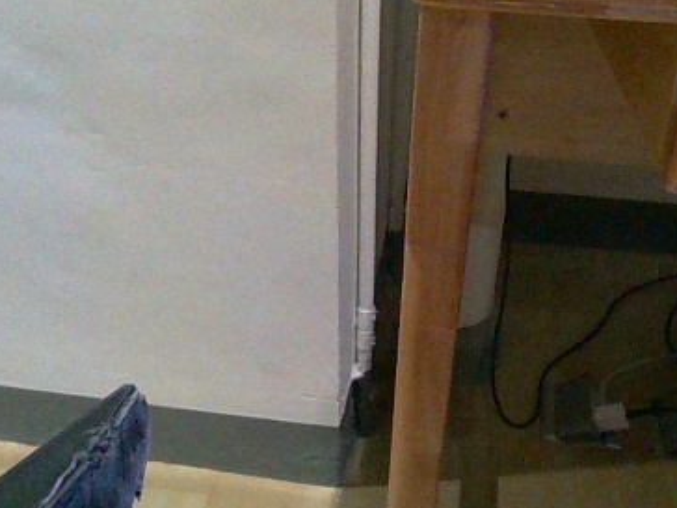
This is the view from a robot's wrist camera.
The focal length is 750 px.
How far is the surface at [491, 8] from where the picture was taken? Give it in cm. I'd estimate 36.5 cm.
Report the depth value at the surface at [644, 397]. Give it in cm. The camera is 115.7 cm from the surface at [644, 397].
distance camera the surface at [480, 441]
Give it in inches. That's 42.5 in.
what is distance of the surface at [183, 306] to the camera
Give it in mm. Approximately 918 mm.
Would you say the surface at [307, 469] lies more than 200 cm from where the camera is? no
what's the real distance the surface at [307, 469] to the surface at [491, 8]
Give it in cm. Roughly 79.1 cm in a straight line.
